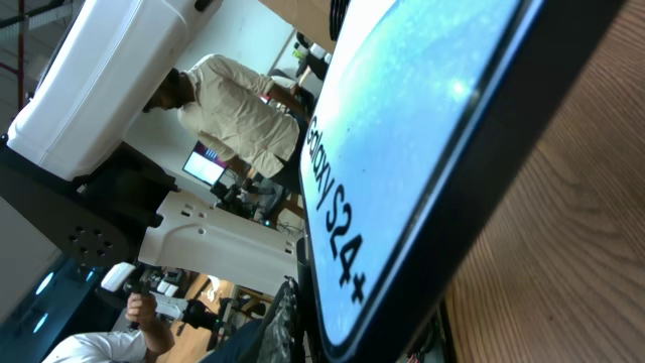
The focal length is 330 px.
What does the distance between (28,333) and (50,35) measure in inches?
133.44

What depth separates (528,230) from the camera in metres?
0.376

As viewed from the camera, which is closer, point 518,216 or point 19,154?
point 19,154

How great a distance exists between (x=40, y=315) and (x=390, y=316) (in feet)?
17.050

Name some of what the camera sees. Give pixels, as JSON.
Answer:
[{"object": "man", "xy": [242, 115]}]

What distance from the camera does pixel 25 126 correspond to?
23.0 centimetres

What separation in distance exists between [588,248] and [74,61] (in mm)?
456

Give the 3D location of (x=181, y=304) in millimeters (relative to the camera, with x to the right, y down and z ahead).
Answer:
(-676, 607, 1595)

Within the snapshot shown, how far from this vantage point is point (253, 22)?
3.757 meters

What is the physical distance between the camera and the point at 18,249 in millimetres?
3611

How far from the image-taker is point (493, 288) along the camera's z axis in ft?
1.241

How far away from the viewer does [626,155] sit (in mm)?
327

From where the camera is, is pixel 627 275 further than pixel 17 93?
No

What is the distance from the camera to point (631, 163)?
320mm

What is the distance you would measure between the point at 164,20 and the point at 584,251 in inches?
16.06

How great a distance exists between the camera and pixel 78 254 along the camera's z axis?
0.913 feet

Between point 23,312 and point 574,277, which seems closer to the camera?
point 574,277

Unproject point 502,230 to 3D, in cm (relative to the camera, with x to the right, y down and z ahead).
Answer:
(22.8, 6.3, 40.6)
